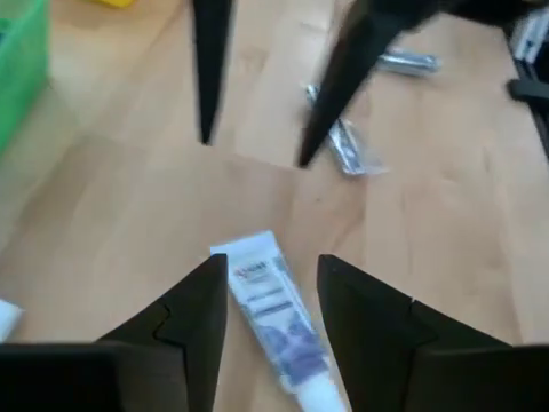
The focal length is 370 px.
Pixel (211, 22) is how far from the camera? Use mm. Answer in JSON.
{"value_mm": 118}
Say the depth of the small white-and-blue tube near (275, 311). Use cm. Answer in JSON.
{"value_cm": 17.4}
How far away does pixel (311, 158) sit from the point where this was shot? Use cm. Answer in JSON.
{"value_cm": 13.7}
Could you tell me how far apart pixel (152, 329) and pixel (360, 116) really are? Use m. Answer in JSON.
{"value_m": 0.265}
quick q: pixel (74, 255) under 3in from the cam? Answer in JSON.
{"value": false}
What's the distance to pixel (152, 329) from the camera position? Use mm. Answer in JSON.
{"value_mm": 62}
